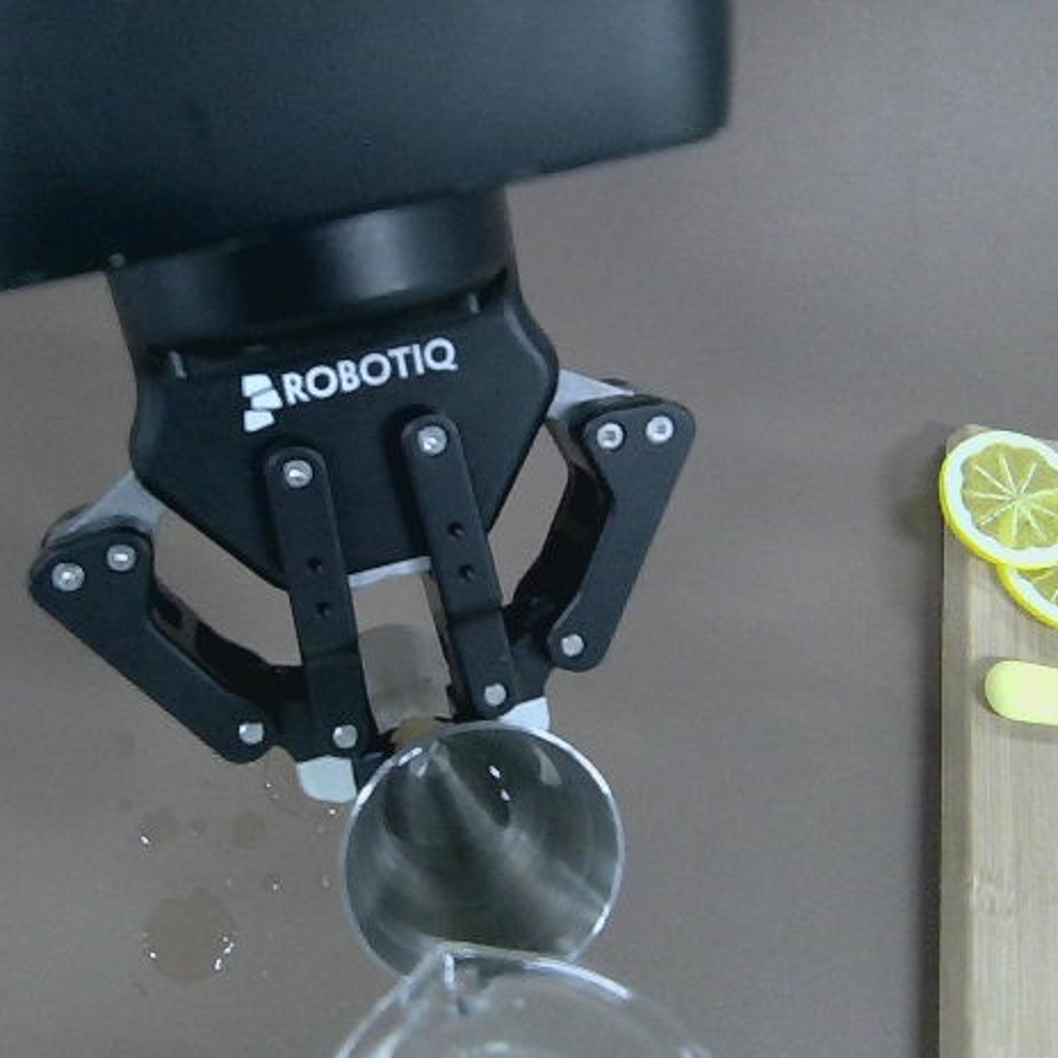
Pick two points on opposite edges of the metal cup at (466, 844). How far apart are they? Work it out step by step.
Physical size ≈ 5.2 cm
Edges: (343, 857), (620, 830)
Size in the image = √((620 − 343)² + (857 − 830)²) = 278 px
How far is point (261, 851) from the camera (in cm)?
37.0
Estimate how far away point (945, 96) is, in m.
0.500
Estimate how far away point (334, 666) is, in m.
0.216
